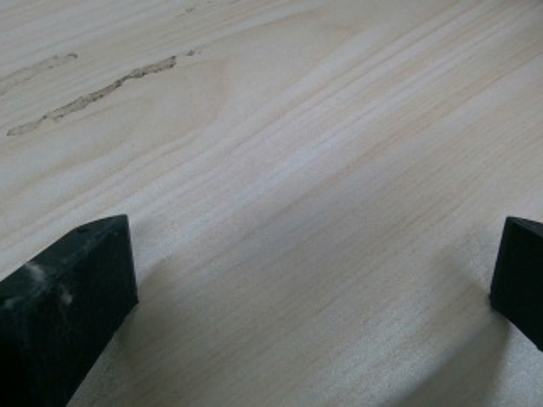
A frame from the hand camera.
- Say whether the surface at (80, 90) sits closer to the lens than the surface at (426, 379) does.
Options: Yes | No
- No
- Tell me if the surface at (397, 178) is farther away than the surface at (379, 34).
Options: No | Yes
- No
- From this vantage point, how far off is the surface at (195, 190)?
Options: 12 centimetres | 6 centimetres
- 12 centimetres
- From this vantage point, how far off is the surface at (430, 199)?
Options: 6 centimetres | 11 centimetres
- 11 centimetres
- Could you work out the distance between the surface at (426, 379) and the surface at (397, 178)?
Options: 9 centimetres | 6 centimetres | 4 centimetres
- 6 centimetres
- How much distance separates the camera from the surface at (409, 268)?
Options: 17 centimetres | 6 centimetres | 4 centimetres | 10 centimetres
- 10 centimetres
